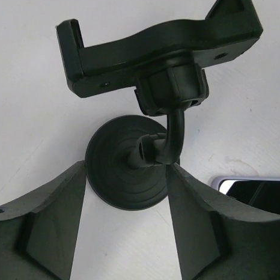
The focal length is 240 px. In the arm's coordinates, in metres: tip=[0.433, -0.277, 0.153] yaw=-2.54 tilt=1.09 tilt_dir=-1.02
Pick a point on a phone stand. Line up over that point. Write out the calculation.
Phone stand: pixel (115, 187)
Going straight down, the gripper lands at: (117, 175)
Offset right in the picture ≈ -0.003 m
Offset up in the picture ≈ -0.013 m
Picture right, in the arm's axes = (cos(yaw), sin(yaw)) = (cos(-2.54), sin(-2.54)) = (-0.824, -0.566)
Picture up, in the arm's axes = (-sin(yaw), cos(yaw)) = (0.566, -0.824)
Move = offset right × picture right + offset up × picture up = -0.003 × (-0.824, -0.566) + (-0.013) × (0.566, -0.824) = (-0.005, 0.012) m
Target = tip + move = (0.433, -0.277) + (-0.005, 0.012) = (0.428, -0.265) m
Distance to move = √((-0.005)² + 0.012²) = 0.013 m
Already lined up (within 0.02 m)? 0.013 < 0.02, so yes
